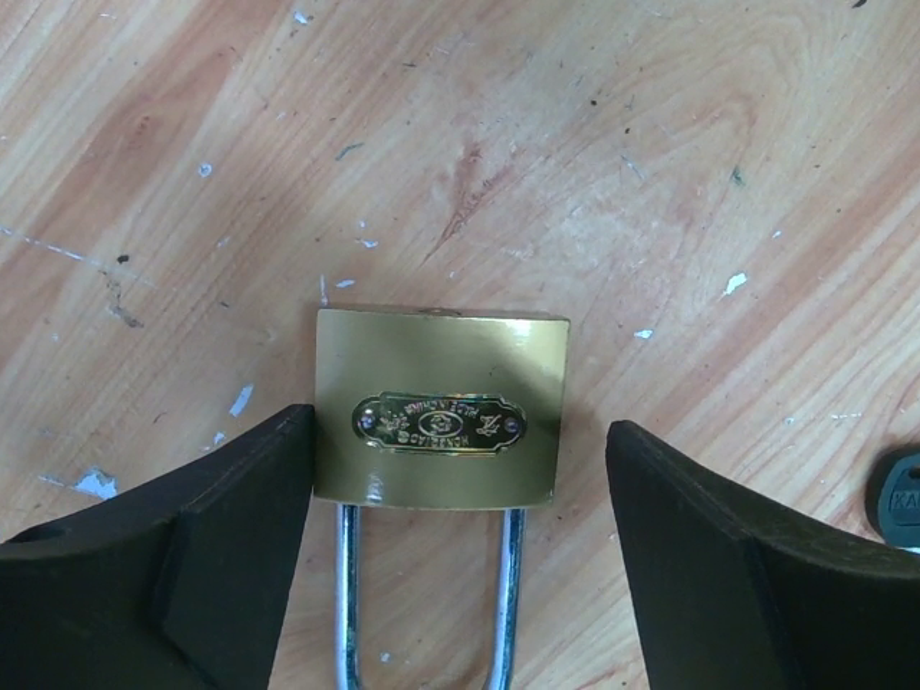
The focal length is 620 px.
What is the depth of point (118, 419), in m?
0.148
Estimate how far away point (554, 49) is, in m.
0.142
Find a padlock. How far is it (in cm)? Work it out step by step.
Pixel: (439, 380)
Edge pixels: (316, 497), (549, 501)
Size in the image = sqrt((549 - 316)^2 + (501 - 497)^2) = 233 px
Actual size: about 5.5 cm
Distance = focal length * actual size / size in the image = 620 * 5.5 / 233 = 14.6 cm
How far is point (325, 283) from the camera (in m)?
0.147
